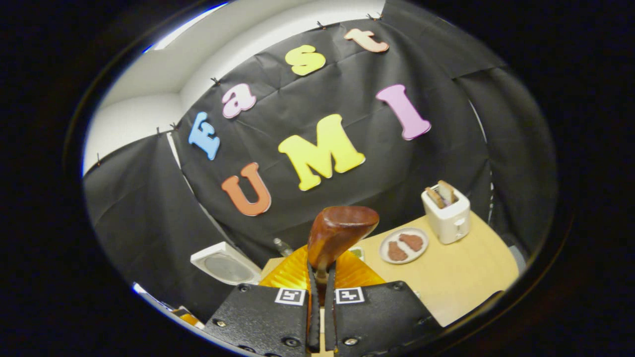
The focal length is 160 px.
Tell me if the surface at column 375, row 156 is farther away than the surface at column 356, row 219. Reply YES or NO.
YES
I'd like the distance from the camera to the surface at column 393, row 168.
27.2 in
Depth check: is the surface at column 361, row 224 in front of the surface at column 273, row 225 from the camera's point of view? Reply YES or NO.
YES
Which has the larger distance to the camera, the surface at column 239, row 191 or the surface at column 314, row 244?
the surface at column 239, row 191
